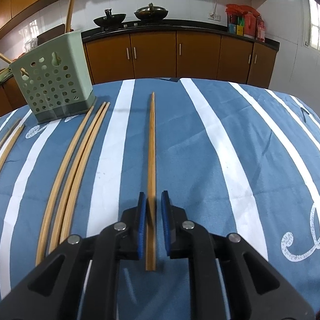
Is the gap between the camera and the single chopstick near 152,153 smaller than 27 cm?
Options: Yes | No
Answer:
Yes
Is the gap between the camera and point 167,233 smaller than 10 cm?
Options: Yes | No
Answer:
Yes
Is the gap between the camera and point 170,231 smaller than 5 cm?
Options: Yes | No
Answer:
No
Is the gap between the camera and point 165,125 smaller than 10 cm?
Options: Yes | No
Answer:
No
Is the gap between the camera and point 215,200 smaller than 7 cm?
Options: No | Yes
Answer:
No
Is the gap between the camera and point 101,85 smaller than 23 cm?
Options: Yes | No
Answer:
No
